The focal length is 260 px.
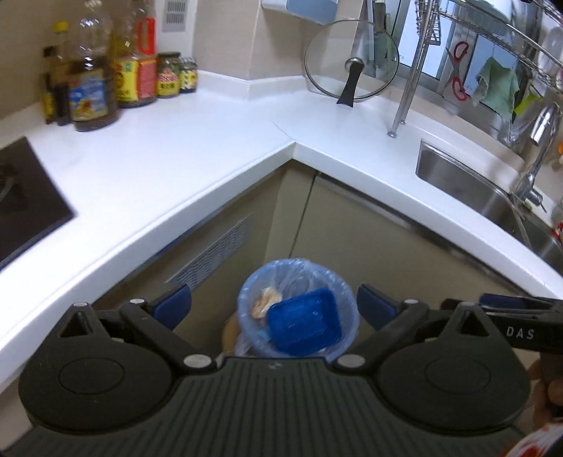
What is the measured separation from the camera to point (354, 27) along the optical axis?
74.9 cm

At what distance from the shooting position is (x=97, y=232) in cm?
24.2

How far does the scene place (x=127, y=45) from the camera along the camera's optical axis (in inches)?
16.67

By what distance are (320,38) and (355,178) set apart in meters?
0.668

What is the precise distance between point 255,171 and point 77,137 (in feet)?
1.238

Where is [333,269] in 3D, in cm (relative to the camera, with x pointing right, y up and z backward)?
(14.3, -11.2, -61.8)

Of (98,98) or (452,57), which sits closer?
(98,98)

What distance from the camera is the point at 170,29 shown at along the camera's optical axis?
0.532 m

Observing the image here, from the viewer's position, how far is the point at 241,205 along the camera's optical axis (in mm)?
467

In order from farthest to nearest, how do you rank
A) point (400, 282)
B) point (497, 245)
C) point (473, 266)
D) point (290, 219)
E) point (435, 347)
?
point (290, 219), point (400, 282), point (473, 266), point (497, 245), point (435, 347)

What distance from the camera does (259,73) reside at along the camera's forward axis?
626 mm

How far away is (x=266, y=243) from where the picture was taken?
0.693 m

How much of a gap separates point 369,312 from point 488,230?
1.532 feet

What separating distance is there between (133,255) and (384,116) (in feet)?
2.878

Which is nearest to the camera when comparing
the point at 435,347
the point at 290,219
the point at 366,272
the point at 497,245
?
the point at 435,347

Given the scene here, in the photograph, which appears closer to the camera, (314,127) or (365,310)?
(365,310)

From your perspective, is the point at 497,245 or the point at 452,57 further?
the point at 452,57

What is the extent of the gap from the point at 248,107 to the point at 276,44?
0.220 meters

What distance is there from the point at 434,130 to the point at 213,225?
2.784 ft

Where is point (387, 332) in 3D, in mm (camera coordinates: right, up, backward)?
(37, -36, -74)

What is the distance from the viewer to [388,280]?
0.535 meters

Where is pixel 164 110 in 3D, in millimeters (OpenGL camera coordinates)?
(-255, 260, -530)

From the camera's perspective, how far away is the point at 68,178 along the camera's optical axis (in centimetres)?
30.3
